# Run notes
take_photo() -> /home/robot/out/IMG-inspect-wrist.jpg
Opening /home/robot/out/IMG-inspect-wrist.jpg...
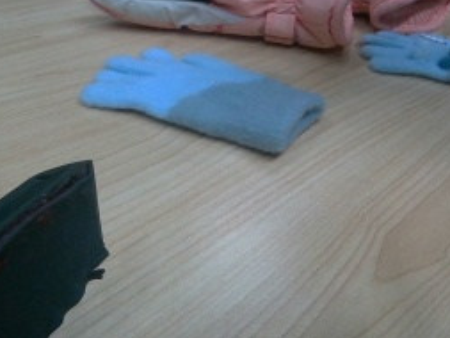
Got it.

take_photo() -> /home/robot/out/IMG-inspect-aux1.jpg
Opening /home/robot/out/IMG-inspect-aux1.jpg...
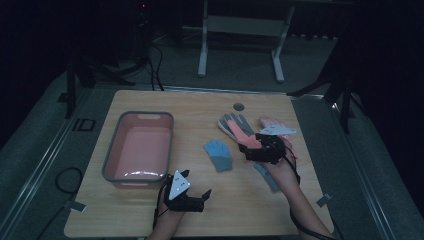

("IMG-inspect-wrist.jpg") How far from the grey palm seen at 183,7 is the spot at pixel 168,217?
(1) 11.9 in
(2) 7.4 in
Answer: (2)
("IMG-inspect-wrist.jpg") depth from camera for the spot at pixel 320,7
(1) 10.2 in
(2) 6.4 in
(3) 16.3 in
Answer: (1)
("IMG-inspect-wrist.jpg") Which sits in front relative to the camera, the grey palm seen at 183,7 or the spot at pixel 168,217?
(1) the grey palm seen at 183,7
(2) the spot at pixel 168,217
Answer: (2)
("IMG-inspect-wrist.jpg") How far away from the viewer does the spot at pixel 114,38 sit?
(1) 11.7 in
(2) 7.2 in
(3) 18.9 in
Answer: (1)
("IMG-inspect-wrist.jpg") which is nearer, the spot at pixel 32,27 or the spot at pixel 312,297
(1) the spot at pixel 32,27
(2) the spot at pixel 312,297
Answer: (2)
